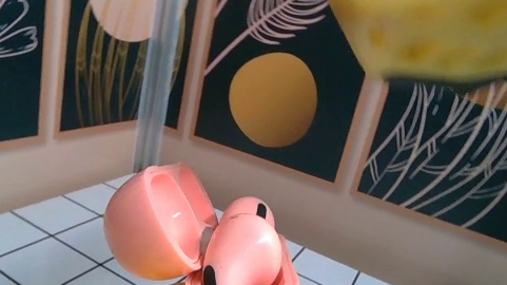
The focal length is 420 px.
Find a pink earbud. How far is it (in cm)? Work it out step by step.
Pixel: (242, 255)
Endpoints: (208, 245), (280, 245)
Size in the image = 280 - 208 = 72 px
Actual size ≈ 1.3 cm
Depth = focal length * actual size / size in the image = 420 * 1.3 / 72 = 7.6 cm
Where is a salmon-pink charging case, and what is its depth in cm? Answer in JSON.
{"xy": [158, 215], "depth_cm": 7.1}
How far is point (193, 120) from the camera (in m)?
0.880
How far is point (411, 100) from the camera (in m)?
0.678
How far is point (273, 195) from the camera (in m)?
0.821
